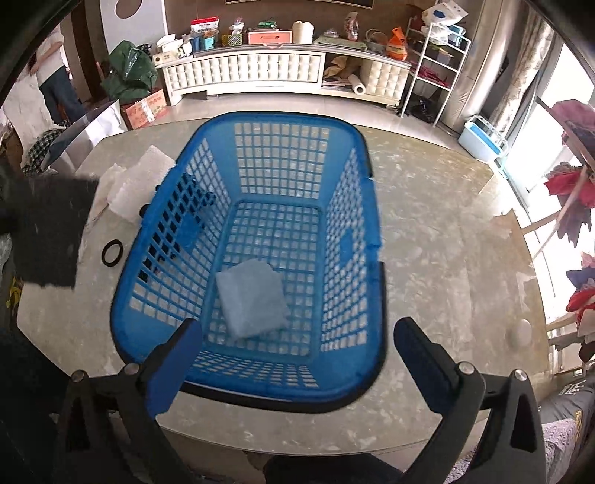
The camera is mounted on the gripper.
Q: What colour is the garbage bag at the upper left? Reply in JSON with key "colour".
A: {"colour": "dark green"}
Q: What's the depth of the surface at 218,167 in this frame? Use a full sentence.
A: The camera sees the surface at 218,167 at a depth of 10.3 inches.
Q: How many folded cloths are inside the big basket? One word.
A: One
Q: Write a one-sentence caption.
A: A robot's grippers flank a plastic basket with a folded cloth inside, on a stone-look table in a living room.
Q: In terms of depth, which comes first from the camera: the basket @ 260,138 or the surface at 350,207? Use a full sentence.
A: Checking the basket @ 260,138 against the surface at 350,207, the one with less depth is the surface at 350,207.
